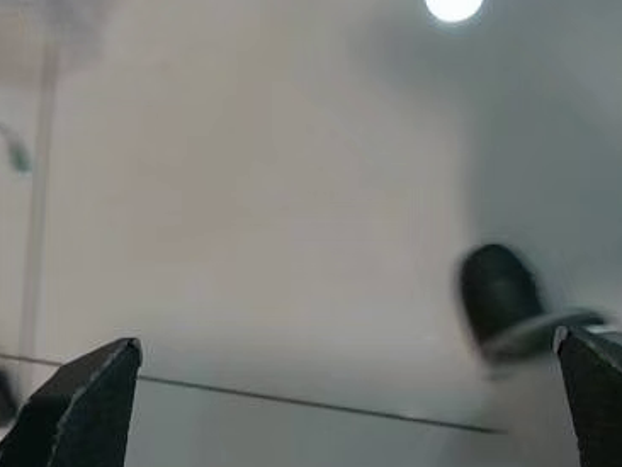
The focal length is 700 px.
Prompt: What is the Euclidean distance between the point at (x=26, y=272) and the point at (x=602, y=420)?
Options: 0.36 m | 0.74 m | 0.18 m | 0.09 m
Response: 0.74 m

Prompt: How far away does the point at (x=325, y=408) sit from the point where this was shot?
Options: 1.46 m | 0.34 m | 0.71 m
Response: 0.71 m

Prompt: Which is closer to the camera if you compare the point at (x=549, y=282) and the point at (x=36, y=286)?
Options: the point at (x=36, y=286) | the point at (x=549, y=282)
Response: the point at (x=549, y=282)

